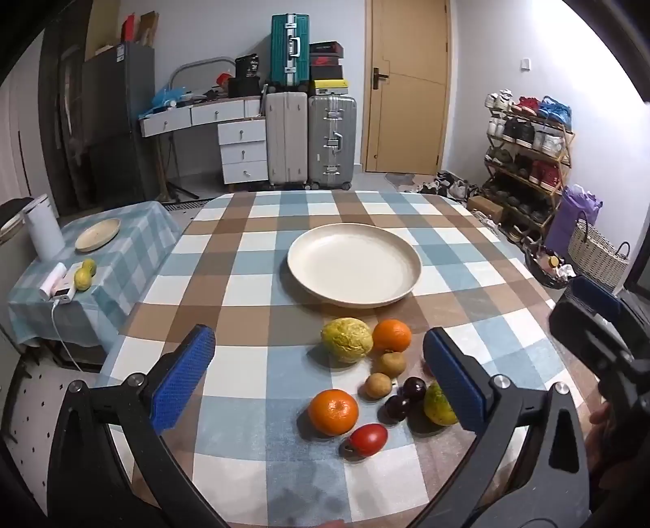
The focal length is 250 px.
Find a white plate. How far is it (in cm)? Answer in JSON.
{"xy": [350, 265], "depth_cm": 38.4}
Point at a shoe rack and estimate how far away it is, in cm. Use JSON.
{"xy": [497, 112], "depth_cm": 126.7}
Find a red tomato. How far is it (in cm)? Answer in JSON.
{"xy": [369, 439], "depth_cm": 15.6}
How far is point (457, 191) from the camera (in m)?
1.904
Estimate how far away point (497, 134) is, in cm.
127.5
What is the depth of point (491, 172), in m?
1.601
